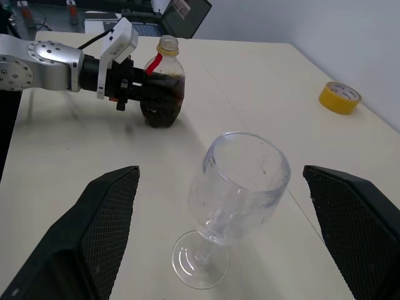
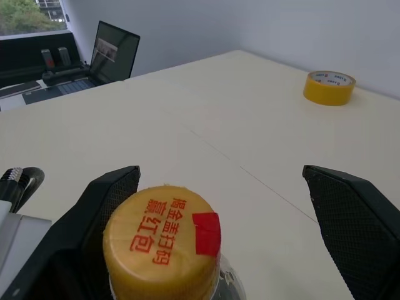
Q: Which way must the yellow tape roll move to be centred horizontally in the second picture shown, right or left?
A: Left
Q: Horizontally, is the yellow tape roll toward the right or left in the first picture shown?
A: Right
